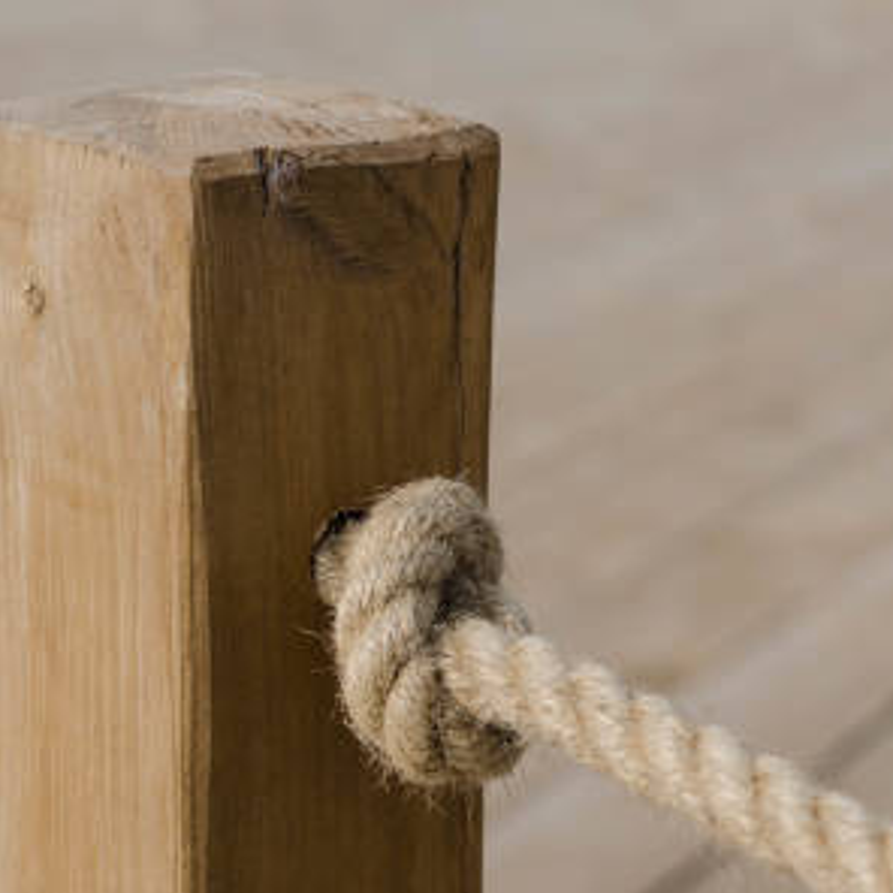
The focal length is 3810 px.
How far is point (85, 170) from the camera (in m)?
0.894
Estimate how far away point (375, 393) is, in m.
0.914
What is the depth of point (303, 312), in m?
0.893
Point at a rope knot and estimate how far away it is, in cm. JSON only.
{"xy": [408, 626], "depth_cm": 90.2}
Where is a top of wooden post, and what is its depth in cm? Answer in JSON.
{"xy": [242, 122], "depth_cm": 90.4}
